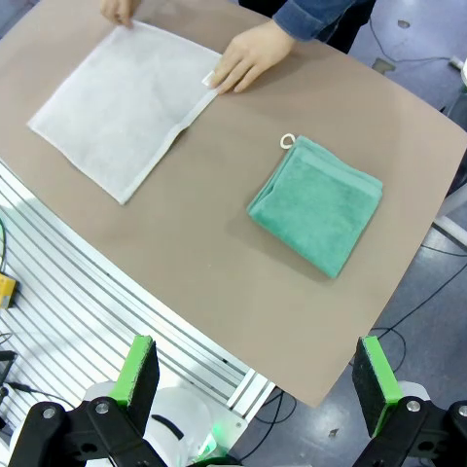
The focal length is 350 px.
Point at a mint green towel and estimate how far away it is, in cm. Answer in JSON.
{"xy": [317, 203], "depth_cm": 55.3}
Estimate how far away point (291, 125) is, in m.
0.611
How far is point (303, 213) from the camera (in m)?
0.544
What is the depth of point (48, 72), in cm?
66.0
